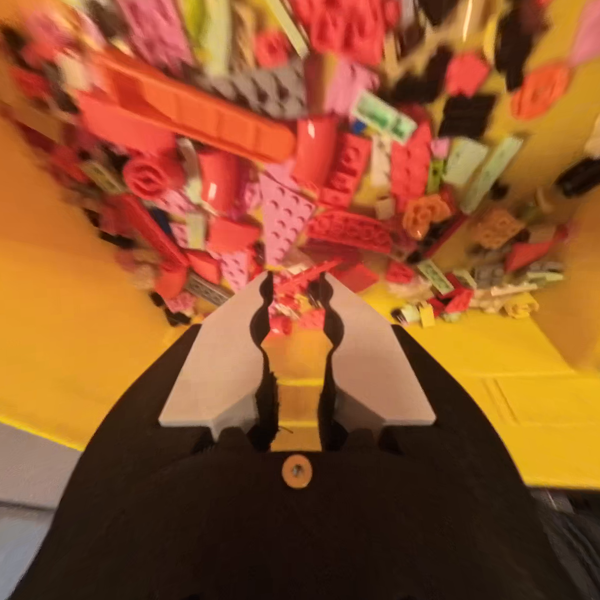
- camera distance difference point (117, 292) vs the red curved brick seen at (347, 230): 0.03 meters
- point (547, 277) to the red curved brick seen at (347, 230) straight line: 0.12 meters
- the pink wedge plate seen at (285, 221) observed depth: 0.14 meters
